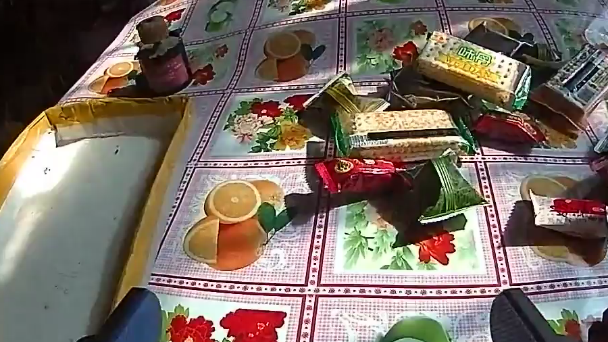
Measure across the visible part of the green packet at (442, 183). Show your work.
Actual size: about 4.1 cm
Endpoints: (434, 159), (454, 215)
Size in pixels = sqrt((454 - 434)^2 + (215 - 159)^2) = 59 px
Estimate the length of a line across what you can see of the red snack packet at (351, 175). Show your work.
Actual size: about 6.5 cm
Endpoints: (318, 175), (405, 175)
Size in pixels = 405 - 318 = 87 px
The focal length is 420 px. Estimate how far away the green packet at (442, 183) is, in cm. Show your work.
Distance = focal length * actual size / size in pixels = 420 * 4.1 / 59 = 29.2 cm
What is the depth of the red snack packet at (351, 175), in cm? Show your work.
Distance = focal length * actual size / size in pixels = 420 * 6.5 / 87 = 31.4 cm
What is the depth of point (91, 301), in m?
0.26
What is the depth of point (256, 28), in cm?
52.8
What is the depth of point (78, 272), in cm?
28.0
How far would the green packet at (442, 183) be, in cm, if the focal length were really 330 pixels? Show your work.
Distance = focal length * actual size / size in pixels = 330 * 4.1 / 59 = 22.9 cm
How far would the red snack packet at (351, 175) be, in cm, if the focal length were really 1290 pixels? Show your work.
Distance = focal length * actual size / size in pixels = 1290 * 6.5 / 87 = 96.4 cm
